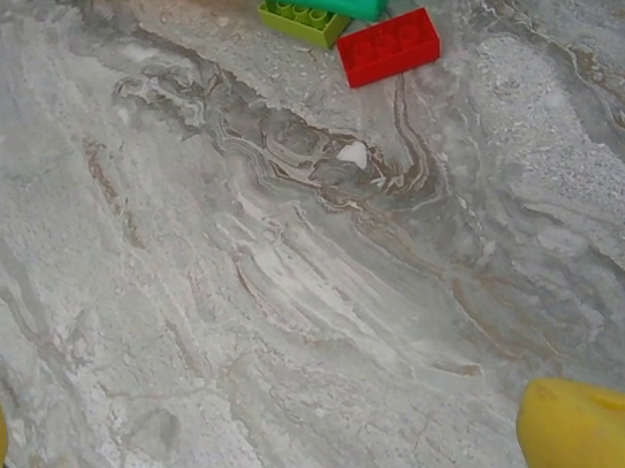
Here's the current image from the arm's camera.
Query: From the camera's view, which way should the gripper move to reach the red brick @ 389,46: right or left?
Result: right
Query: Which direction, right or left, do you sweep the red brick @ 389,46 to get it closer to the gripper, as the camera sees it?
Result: left
